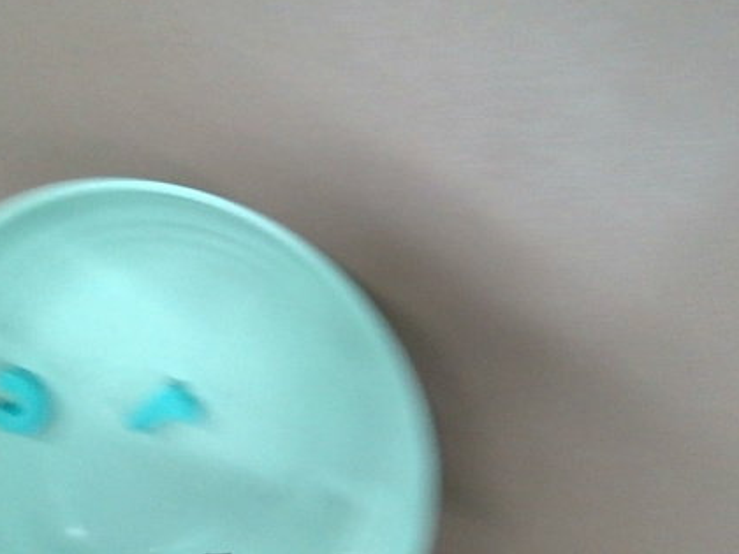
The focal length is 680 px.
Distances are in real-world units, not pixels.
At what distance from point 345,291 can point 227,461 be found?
0.268 feet

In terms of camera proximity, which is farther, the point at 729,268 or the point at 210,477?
the point at 210,477

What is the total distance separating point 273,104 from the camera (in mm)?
227

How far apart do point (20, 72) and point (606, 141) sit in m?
0.20

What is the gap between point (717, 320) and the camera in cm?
22.5

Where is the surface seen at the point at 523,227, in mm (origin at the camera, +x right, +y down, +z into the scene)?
(49, -15, 226)

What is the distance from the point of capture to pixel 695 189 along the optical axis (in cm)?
22.0

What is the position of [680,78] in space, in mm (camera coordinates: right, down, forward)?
(92, -59, 215)

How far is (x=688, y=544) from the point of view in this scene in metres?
0.24

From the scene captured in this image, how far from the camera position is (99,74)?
0.755ft

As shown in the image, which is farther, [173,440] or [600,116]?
[173,440]

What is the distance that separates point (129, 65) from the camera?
229 millimetres

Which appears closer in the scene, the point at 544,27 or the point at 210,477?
the point at 544,27

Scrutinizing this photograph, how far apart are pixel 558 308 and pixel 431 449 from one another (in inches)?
2.58

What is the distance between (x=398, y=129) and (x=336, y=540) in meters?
0.14

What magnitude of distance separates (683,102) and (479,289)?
0.269ft

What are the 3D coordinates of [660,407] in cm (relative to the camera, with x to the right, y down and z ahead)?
(9.7, 4.4, 23.1)

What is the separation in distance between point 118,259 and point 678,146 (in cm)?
18.4

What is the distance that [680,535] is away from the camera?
0.24 meters

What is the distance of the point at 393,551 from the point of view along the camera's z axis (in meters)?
0.23

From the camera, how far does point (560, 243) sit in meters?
0.23
